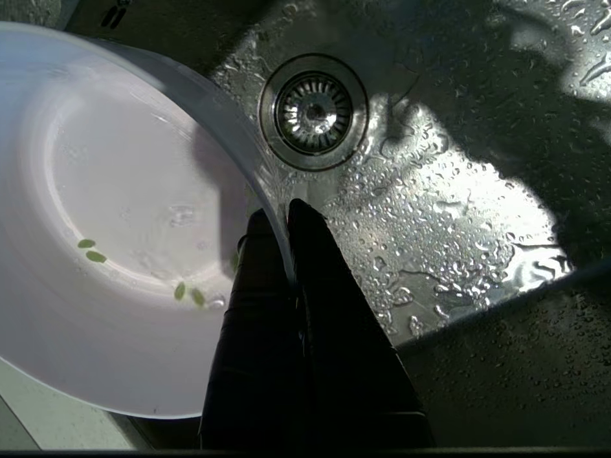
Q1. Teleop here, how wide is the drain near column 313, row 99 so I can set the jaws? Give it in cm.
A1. 10.9 centimetres

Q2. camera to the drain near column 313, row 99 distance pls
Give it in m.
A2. 0.415 metres

